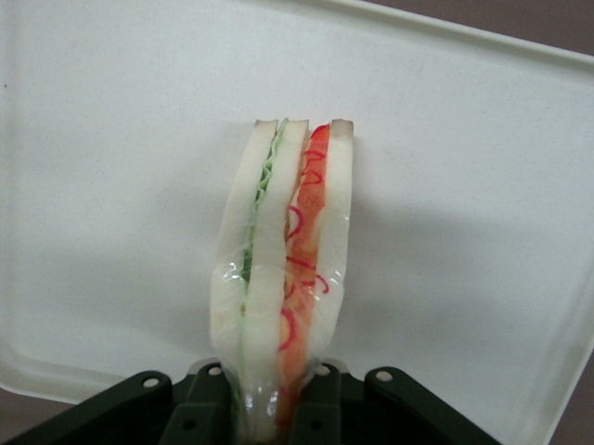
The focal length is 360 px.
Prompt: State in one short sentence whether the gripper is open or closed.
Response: The gripper is partly open, with its jaws on either side of the wrapped item's lower end.

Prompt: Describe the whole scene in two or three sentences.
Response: A sandwich in clear wrapping, with green and reddish-orange fillings between white slices, is seen over a white tray with raised edges. Two black gripper jaws reach in from the bottom of the view, on either side of the sandwich's lower end. A brownish surface shows around the tray at the corners.

Prompt: If I'm looking through this camera, how far away is the surface at column 555, row 411 (cm)? Tell me briefly.
Response: The surface at column 555, row 411 sits about 23.9 centimetres away.

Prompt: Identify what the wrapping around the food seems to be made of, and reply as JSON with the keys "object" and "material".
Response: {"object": "wrapping", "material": "clear plastic film"}

Prompt: Now find how far the tray at pixel column 483, row 185 is from the surface at column 285, row 65. I need it in cm. Tell me briefly.
Response: It comes to 13.2 centimetres.

Prompt: Which one is closer up, the tray at pixel column 483, row 185 or the sandwich at pixel column 283, row 269? Tell me briefly.
Response: That would be the sandwich.

Prompt: Is the surface at column 110, row 230 farther from the camera than the surface at column 314, row 335? (Y/N)
Response: Y

